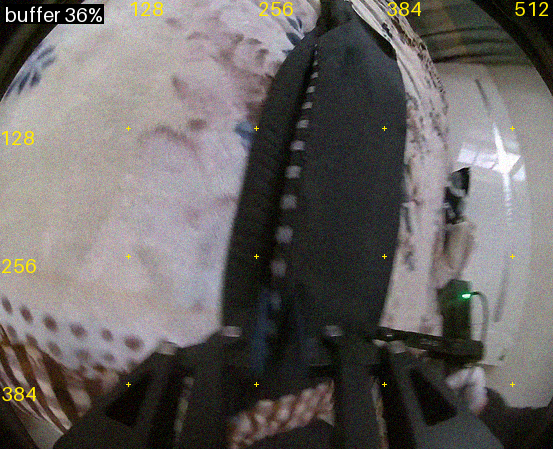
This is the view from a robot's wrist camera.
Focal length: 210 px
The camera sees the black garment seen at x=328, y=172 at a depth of 0.179 m.
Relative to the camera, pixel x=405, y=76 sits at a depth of 0.354 m.
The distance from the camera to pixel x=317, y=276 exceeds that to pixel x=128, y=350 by 0.090 m.
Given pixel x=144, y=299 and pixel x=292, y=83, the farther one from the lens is pixel x=292, y=83.
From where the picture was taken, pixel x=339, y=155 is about 0.189 m away.
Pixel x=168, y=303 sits 0.107 m from the camera.
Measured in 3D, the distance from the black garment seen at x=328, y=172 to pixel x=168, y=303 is 0.160 m.
